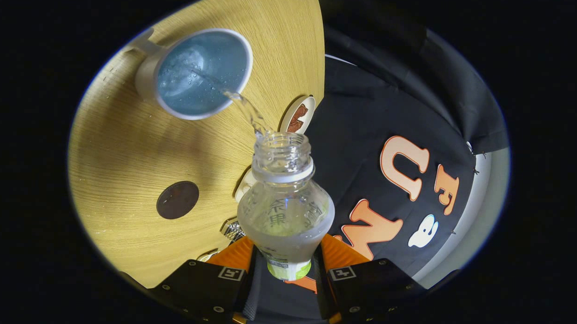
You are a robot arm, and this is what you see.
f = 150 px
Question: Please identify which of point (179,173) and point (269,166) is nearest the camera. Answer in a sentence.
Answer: The nearer one is point (269,166).

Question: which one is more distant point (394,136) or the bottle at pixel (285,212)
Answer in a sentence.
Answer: I'd go with point (394,136).

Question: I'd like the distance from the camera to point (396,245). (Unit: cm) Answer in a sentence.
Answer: It's roughly 50.4 centimeters from the lens.

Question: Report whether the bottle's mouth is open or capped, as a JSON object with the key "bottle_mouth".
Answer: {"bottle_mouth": "open"}

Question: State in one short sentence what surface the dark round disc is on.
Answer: The dark round disc is on the light wood-grain surface.

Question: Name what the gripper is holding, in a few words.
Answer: a clear plastic bottle

